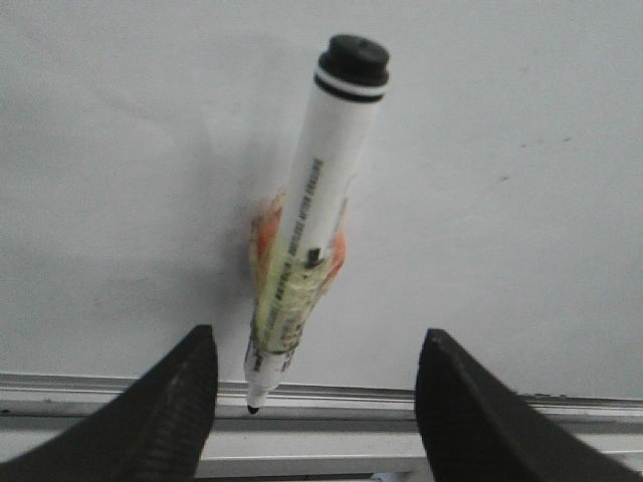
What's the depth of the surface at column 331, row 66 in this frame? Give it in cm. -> About 11 centimeters
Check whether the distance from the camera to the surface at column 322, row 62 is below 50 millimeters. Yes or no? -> No
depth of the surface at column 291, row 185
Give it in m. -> About 0.13 meters
